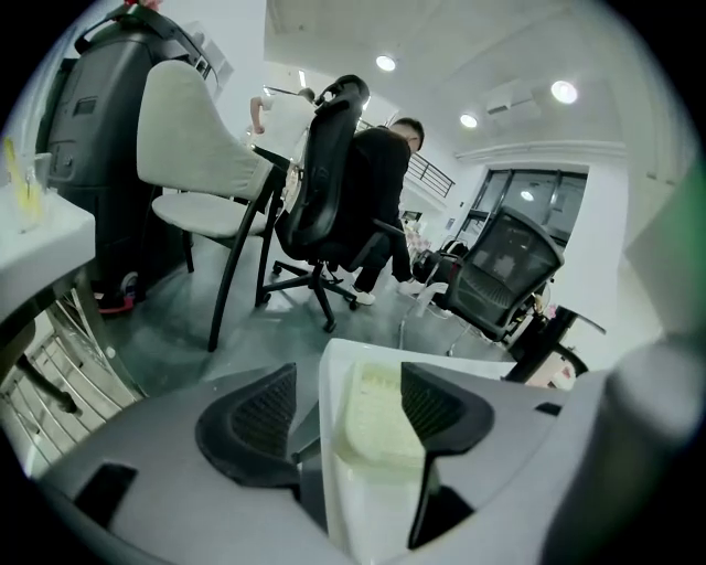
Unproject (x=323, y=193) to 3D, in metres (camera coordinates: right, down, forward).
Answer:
(-0.114, -0.362, 0.620)

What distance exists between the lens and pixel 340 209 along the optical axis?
648mm

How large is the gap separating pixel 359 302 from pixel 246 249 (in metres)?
1.035

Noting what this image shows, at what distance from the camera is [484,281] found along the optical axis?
2.475ft

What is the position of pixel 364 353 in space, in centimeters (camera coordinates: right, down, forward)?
(1.3, 7.4, 16.6)

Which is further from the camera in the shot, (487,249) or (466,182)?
(466,182)

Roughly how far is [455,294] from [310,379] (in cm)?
79.3

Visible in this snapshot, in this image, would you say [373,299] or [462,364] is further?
[373,299]

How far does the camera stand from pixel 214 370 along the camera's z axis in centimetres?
43.1

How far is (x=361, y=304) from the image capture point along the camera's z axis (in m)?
1.323

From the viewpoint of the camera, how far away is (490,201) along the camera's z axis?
3968 mm

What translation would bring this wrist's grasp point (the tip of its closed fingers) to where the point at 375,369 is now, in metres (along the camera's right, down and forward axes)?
(0.014, 0.029, 0.038)

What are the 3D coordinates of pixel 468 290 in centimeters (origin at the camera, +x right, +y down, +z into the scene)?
(61.4, 3.9, 77.8)

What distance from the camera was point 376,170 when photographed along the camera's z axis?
0.557m

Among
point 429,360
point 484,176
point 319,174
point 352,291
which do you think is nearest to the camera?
point 429,360

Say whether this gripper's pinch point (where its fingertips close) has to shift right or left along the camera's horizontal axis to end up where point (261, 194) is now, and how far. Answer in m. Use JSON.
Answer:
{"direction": "left", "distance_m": 0.256}

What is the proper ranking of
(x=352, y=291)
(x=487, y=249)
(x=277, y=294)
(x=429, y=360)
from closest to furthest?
(x=429, y=360) < (x=487, y=249) < (x=277, y=294) < (x=352, y=291)

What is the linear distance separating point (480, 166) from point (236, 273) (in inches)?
278.57

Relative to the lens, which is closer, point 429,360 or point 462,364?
point 429,360

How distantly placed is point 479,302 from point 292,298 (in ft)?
3.535

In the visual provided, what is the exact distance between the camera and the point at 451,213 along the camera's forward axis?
195.25 inches

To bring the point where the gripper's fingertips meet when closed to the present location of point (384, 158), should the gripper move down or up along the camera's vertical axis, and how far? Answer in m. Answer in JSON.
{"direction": "up", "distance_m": 0.530}

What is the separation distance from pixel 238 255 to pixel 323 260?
375mm

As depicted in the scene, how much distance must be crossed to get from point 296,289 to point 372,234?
652 millimetres

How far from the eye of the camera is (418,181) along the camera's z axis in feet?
16.472

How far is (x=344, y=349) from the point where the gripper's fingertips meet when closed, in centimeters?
5.3

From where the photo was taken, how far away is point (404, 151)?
55.1cm
